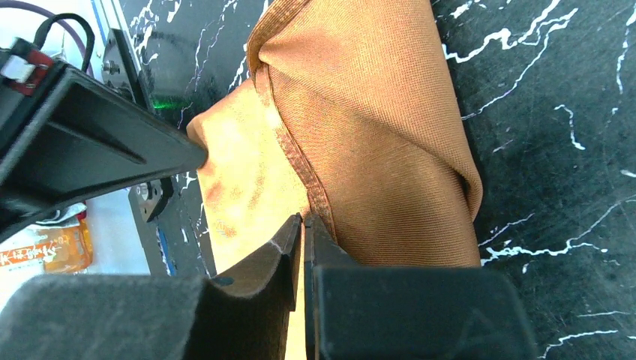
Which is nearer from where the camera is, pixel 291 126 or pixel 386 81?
pixel 386 81

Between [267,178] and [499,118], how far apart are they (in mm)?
106

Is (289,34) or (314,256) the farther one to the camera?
(289,34)

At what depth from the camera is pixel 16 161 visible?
132 millimetres

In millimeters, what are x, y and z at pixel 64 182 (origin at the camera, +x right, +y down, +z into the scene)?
(-121, 0, 154)

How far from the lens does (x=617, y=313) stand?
8.3 centimetres

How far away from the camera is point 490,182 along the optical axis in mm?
100

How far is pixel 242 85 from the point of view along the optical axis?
16.0cm

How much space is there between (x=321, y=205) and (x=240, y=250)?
0.271 feet

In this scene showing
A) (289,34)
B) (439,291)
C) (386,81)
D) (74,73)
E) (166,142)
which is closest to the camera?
(439,291)

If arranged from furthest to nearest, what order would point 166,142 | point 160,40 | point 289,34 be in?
point 160,40, point 166,142, point 289,34

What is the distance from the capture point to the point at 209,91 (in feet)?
0.704

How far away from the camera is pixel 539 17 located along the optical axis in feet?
0.286

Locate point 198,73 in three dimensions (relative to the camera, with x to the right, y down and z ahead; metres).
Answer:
(-0.083, -0.076, 0.223)

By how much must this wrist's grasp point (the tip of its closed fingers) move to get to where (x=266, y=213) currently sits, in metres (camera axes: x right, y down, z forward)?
(-0.020, -0.002, 0.022)

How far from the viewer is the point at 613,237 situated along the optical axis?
8.1cm

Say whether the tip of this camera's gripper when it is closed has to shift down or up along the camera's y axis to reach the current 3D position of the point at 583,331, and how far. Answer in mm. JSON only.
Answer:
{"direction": "down", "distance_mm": 23}

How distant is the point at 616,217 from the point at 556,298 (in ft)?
0.090

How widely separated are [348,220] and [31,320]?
0.103 m

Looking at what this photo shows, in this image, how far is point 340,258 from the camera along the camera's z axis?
91 mm

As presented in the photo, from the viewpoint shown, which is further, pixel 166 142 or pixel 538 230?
pixel 166 142

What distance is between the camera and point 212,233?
20.1 centimetres

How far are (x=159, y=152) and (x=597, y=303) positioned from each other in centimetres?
19.1

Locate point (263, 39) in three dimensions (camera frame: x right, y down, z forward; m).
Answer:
(-0.022, -0.057, 0.128)

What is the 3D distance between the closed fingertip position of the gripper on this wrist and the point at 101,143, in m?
0.105

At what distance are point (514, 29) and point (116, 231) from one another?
479 millimetres

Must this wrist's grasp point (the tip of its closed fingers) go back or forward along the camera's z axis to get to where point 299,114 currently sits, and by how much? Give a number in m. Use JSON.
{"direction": "back", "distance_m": 0.019}
